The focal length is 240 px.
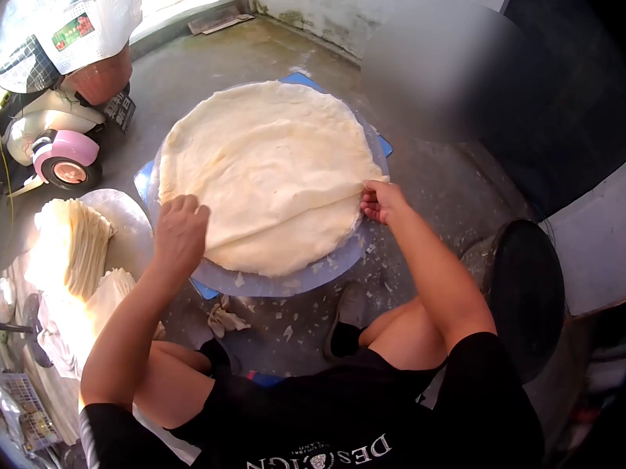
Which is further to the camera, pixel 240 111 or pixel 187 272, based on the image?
pixel 240 111

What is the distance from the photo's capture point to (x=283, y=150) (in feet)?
1.74

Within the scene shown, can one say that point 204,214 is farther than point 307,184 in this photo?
No

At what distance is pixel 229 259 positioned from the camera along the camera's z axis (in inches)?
17.87

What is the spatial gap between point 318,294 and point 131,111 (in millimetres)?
1249

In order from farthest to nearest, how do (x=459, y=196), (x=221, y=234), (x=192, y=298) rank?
(x=459, y=196) > (x=192, y=298) > (x=221, y=234)

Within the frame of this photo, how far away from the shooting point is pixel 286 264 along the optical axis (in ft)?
1.51

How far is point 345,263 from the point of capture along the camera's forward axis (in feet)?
1.68

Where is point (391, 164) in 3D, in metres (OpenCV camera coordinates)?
(0.347, -0.301, 0.988)

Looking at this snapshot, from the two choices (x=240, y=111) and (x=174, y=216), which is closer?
(x=174, y=216)

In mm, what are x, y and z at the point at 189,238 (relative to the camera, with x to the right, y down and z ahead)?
(-178, 8, 318)

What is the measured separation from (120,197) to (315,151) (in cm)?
57.1

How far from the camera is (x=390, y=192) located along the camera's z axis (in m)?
0.45

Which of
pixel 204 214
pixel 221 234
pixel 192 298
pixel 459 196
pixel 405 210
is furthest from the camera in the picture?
pixel 459 196

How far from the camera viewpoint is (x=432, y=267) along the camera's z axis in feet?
1.08

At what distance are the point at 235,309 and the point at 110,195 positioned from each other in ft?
1.81

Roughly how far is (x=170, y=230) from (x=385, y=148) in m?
0.56

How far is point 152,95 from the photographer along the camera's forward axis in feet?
3.22

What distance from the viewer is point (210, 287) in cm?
46.2

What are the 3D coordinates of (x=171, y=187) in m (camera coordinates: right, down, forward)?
(-0.311, -0.103, 0.461)

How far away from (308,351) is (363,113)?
3.316 ft

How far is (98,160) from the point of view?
72.0 cm

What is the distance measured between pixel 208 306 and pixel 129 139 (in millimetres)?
911
